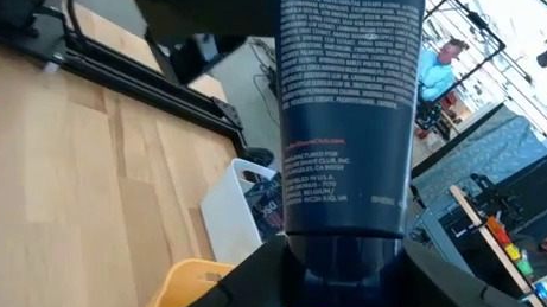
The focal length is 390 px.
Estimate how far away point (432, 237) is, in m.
3.289
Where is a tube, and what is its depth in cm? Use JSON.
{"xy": [349, 36], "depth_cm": 8.8}
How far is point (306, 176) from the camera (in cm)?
9.1
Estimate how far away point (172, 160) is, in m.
0.549
